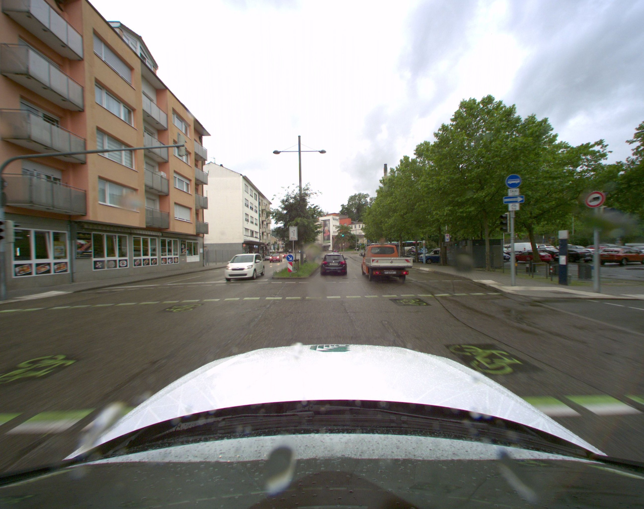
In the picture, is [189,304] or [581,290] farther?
[581,290]

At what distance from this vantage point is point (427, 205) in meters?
21.7

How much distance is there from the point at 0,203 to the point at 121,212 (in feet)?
18.2

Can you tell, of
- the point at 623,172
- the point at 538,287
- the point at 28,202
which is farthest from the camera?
the point at 623,172

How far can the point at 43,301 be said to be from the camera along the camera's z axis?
9117 millimetres

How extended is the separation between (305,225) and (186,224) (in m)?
15.8

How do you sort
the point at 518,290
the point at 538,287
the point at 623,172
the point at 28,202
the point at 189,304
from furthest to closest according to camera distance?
the point at 623,172 → the point at 28,202 → the point at 538,287 → the point at 518,290 → the point at 189,304

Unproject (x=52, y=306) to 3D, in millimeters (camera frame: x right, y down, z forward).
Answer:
(-9111, 1739, 8000)

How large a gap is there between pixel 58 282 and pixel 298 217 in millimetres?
13558

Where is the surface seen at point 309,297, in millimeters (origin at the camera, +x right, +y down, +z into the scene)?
(-593, 1508, 8237)

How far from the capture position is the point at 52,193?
11.8 m

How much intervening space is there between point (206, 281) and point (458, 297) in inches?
497

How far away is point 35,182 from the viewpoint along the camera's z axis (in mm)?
11100

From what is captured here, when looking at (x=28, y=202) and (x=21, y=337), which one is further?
(x=28, y=202)

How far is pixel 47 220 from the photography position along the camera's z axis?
12.6 metres

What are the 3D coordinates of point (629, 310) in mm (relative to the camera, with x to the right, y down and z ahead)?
(7848, 1472, 6237)

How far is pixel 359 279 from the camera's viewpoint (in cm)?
1322

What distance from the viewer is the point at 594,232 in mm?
61213

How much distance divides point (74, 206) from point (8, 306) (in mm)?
7255

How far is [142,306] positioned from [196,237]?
2282 cm

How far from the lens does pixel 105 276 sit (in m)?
16.0

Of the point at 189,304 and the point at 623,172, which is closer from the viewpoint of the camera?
the point at 189,304

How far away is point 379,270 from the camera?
11.7m
